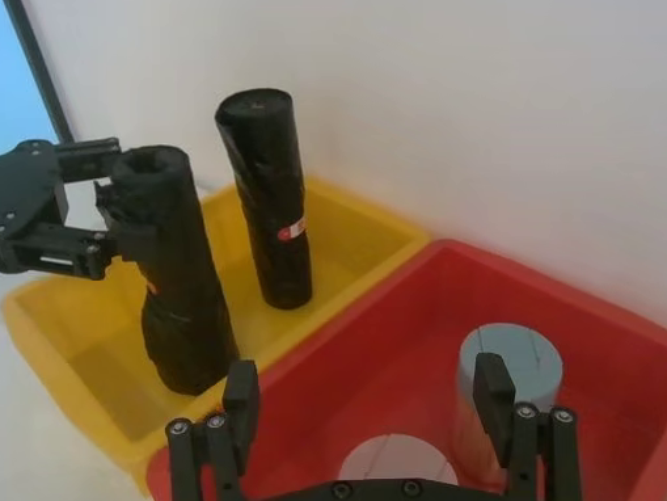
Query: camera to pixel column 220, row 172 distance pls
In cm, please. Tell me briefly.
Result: Approximately 54.0 cm.
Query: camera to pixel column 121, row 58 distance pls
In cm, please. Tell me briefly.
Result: Approximately 56.9 cm.
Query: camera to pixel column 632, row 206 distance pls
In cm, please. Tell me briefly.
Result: Approximately 27.1 cm.
